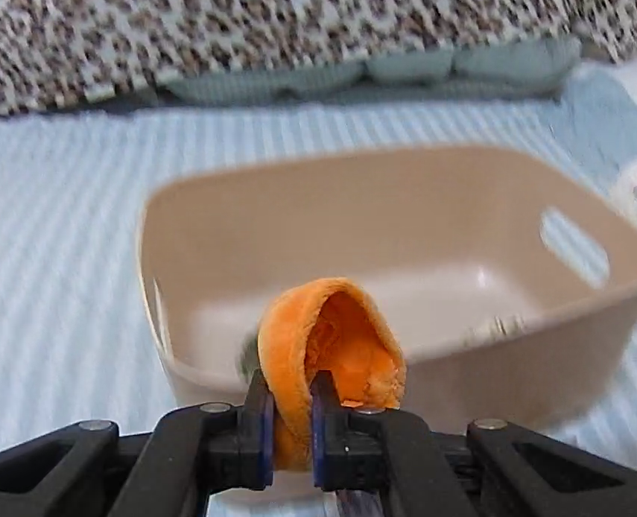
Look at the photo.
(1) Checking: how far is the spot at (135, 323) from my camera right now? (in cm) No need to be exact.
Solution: about 39 cm
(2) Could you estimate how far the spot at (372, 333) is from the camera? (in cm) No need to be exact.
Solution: about 16 cm
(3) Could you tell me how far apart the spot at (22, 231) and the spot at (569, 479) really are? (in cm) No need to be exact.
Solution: about 51 cm
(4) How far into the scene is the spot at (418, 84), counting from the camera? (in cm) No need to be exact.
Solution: about 86 cm
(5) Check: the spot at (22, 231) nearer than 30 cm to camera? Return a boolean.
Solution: false
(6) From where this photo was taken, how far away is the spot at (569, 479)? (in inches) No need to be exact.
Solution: about 3 in
